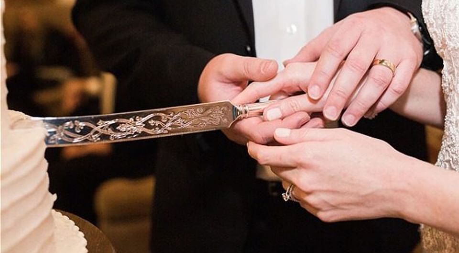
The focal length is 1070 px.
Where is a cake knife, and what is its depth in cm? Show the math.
Location: (140, 123)
Edges: (12, 127), (274, 100)
Size in the image = sqrt((274 - 12)**2 + (127 - 100)**2) = 263 px
True size ~ 25.0 cm
Distance = focal length * true size / size in the image = 1070 * 25.0 / 263 = 101.7 cm
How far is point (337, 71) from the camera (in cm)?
114.1
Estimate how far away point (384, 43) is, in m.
1.127
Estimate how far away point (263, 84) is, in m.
1.138
